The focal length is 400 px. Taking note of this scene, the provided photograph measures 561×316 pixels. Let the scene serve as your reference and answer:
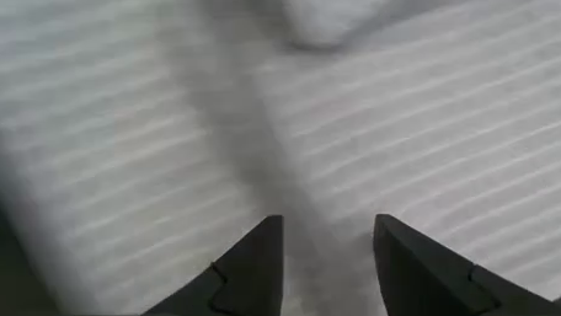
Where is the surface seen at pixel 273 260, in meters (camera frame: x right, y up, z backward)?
(-0.001, -0.021, -0.082)

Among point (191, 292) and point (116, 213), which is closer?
point (191, 292)

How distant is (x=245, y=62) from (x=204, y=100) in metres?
0.017

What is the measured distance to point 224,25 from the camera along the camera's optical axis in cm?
12.1

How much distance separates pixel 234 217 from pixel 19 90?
0.071 m

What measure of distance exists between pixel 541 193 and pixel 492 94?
3.8cm

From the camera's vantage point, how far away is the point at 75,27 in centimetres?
11.6

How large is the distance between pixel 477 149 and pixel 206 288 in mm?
103

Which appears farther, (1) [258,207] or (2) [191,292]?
(1) [258,207]

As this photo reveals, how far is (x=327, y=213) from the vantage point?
12.4 centimetres

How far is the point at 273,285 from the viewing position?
0.271 feet

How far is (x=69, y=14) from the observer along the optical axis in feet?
0.379

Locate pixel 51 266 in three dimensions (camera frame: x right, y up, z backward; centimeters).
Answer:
(-6.7, -3.2, -11.7)

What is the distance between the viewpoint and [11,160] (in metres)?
0.115

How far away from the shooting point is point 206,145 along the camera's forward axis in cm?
12.3

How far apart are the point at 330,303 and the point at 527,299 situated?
76mm

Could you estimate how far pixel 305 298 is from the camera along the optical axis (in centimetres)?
12.7

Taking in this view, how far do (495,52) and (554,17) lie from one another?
0.026 metres

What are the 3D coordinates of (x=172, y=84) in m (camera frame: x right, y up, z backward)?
(-0.032, 0.022, -0.121)

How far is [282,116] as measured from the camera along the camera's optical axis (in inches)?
4.79

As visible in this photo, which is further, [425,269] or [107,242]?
[107,242]
